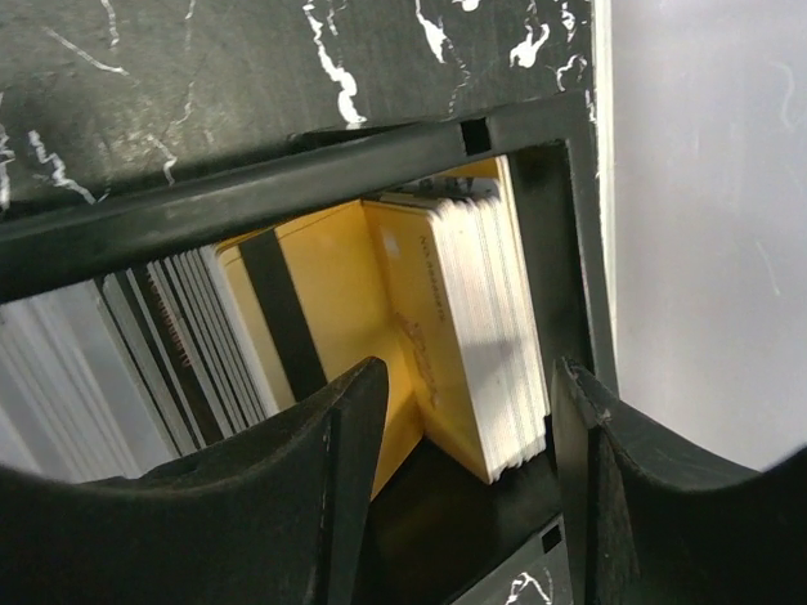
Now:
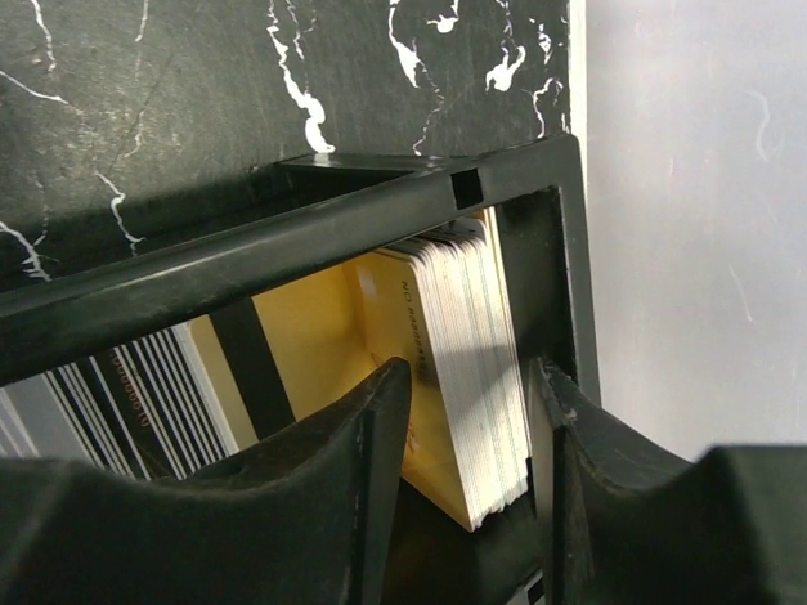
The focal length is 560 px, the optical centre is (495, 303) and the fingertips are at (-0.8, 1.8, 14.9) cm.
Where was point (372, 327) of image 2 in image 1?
[396, 287]
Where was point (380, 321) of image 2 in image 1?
[402, 279]
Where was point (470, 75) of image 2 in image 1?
[494, 51]
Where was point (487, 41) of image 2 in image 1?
[511, 19]
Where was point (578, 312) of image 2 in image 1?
[590, 280]
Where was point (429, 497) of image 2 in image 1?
[451, 455]
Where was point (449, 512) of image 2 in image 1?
[468, 467]
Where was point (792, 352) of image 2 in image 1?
out of view
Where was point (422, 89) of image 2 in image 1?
[449, 65]
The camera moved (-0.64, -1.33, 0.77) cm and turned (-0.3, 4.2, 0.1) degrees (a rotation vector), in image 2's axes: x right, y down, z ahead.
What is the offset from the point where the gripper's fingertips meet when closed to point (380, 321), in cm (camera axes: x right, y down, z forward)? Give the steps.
In image 1: (402, 279)
Lens distortion: small
Without the rotation = (402, 279) rotated by (0.3, -4.2, -0.1) degrees = (359, 276)
Shift in y = 276 - 321 = -45 px
Pixels from centre = 276 - 303 = -27 px
Depth = (focal length * move down - pixels from centre * move ahead) / shift = (560 * (-1.33) - (-27) * 0.77) / (-45) = (-744.8 - (-20.79)) / (-45) = -724.01 / (-45) = 16.1 cm
Right of the camera = (x - centre x) * depth / focal length = (380 - 495) * 16.1 / 560 = -3.3 cm
Down from the camera = (y - centre y) * depth / focal length = (321 - 303) * 16.1 / 560 = 0.5 cm
From the fingertips = (right, down, depth) - fingertips = (-3.3, 0.5, 16.1) - (-0.8, 1.8, 14.9) = (-2.5, -1.3, 1.2) cm
If I closed now, would that point be between the fingertips? no
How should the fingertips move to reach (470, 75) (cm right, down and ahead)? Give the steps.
In image 1: (494, 51)
Lens distortion: small
Without the rotation = (494, 51) rotated by (0.3, -4.2, -0.1) degrees = (452, 47)
Shift in y = 47 - 75 = -28 px
Pixels from centre = 47 - 303 = -256 px
Depth = (focal length * move down - pixels from centre * move ahead) / shift = (560 * (-1.33) - (-256) * 0.77) / (-28) = (-744.8 - (-197.12)) / (-28) = -547.68 / (-28) = 19.6 cm
Right of the camera = (x - centre x) * depth / focal length = (470 - 495) * 19.6 / 560 = -0.9 cm
Down from the camera = (y - centre y) * depth / focal length = (75 - 303) * 19.6 / 560 = -8.0 cm
From the fingertips = (right, down, depth) - fingertips = (-0.9, -8.0, 19.6) - (-0.8, 1.8, 14.9) = (-0.1, -9.8, 4.7) cm
If I closed now, would that point be between the fingertips? no
